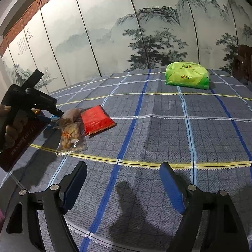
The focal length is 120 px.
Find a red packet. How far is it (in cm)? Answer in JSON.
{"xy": [95, 119], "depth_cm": 24.3}
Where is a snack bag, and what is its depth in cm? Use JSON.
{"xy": [69, 133], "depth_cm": 22.0}
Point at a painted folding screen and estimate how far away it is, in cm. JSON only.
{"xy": [141, 34], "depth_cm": 74.1}
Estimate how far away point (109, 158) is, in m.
0.176
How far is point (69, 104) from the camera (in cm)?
40.3
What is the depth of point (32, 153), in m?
0.236
